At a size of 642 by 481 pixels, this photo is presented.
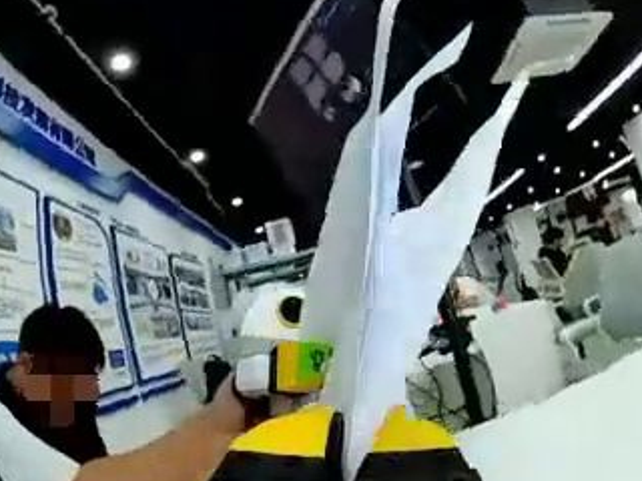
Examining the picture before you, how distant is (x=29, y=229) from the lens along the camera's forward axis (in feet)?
5.721

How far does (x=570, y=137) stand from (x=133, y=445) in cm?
586.1

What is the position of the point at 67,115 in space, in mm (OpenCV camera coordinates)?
(-1678, -794, 2325)

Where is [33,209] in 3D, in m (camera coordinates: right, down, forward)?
(-1.489, -0.138, 1.810)

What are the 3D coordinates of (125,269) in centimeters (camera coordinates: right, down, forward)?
(-138.2, 21.7, 276.0)

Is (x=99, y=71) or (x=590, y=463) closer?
(x=590, y=463)

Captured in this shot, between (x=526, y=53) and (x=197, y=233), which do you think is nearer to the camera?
(x=526, y=53)

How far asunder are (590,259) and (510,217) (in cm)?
286.8

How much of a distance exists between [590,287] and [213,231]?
4237 mm

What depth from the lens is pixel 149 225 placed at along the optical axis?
3.395 m

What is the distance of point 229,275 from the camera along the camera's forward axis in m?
5.027

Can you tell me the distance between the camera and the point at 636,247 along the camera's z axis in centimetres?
167.5

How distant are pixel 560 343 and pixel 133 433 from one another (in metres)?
2.460

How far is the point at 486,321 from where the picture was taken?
1.925 meters

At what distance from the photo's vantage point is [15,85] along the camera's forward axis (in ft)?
5.684

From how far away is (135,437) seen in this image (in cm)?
219.4

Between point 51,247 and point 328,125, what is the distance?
177.5cm

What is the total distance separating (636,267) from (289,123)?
1801mm

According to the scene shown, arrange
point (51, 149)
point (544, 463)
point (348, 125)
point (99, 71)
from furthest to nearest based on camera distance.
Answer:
point (99, 71)
point (51, 149)
point (348, 125)
point (544, 463)

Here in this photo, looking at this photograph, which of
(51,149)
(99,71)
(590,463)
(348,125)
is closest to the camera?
(590,463)

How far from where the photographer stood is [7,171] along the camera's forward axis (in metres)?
1.639

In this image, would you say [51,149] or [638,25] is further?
[638,25]

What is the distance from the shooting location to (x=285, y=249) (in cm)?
511.9
